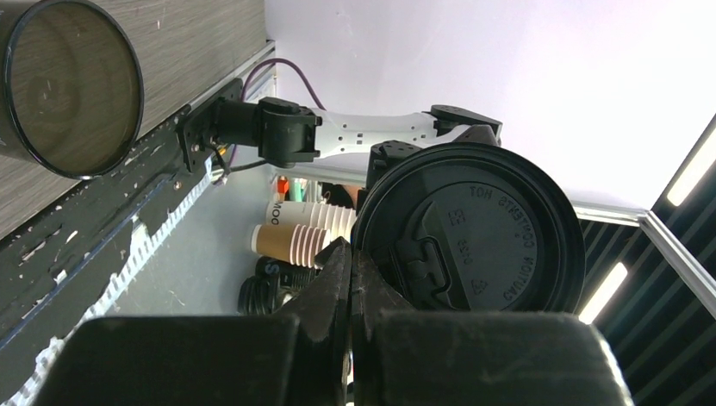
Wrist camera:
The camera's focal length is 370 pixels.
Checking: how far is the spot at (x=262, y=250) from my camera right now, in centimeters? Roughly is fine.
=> 81 cm
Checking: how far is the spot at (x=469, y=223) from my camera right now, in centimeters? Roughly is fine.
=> 16 cm
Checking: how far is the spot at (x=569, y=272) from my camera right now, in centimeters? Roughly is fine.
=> 15 cm
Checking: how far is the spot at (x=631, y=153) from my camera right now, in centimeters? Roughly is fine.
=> 82 cm
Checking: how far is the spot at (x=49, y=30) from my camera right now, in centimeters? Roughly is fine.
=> 19 cm
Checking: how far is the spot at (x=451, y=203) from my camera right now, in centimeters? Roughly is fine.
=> 15 cm
